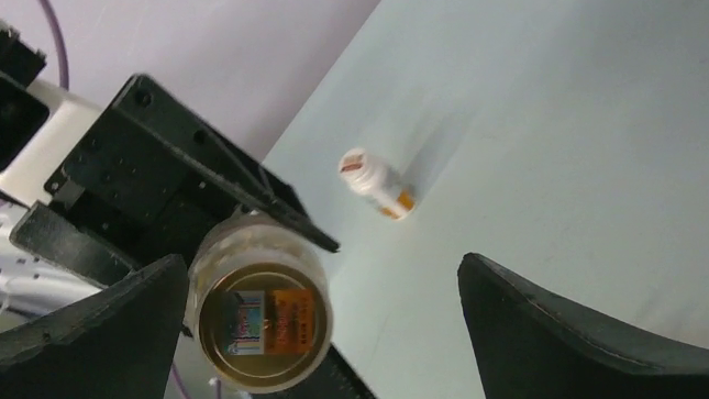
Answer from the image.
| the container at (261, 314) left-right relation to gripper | left |
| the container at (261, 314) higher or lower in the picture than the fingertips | lower |
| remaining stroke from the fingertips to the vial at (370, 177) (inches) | 11 |
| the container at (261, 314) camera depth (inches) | 7 |
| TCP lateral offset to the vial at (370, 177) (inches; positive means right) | 2 |
